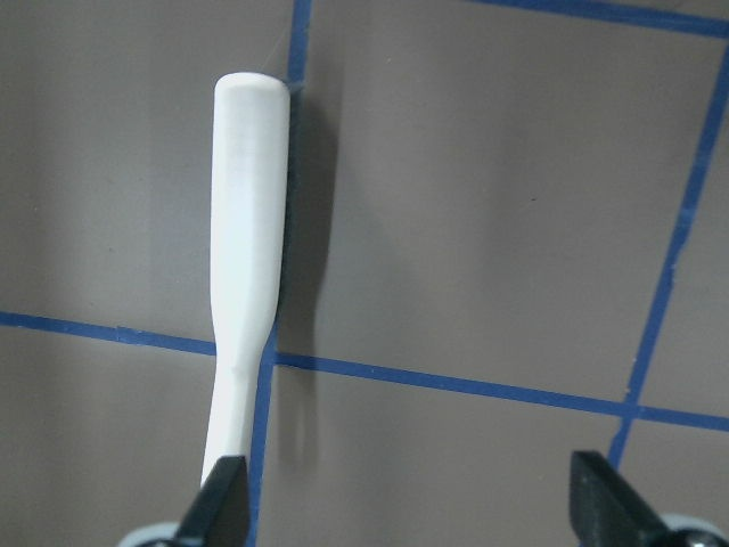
Straight-line distance, the point at <269, 501> to the point at <603, 160> (cm)? Answer: Just about 28.9 centimeters.
What's the camera depth reading for the point at <243, 311> (cm)? Answer: Maybe 27.9 centimeters.
What's the depth of the point at <269, 501> in this frame (cm)? Answer: Roughly 34.2 centimeters.
Estimate the camera's range to the point at <73, 31>. Report lengths in cm. Answer: Around 27.5 centimeters.
61 centimeters — is the point at <238, 446> closer than that to the camera? Answer: yes
